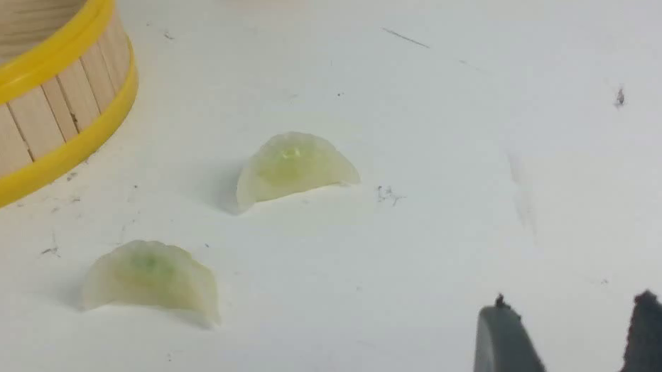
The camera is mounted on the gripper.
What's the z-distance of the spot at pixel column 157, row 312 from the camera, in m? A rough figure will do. 0.27 m
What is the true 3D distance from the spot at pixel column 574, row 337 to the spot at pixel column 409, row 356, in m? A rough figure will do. 0.06 m
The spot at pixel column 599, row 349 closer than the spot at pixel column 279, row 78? yep
